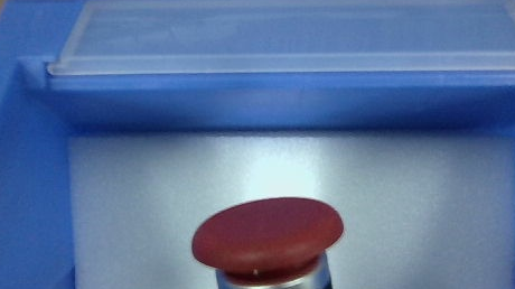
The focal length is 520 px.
- distance camera the red button
A. 0.14 metres
B. 0.50 metres
C. 0.26 metres
D. 0.97 metres
- A
- distance camera the blue bin
A. 0.16 metres
B. 0.07 metres
C. 0.02 metres
D. 0.03 metres
- A
- Need to know how long the red button is before moving on.
A. 0.03 metres
B. 0.09 metres
C. 0.04 metres
D. 0.06 metres
- C
- Tell me the distance between the red button at (259, 240) and the blue bin at (503, 64).
A. 0.15 metres
B. 0.09 metres
- B
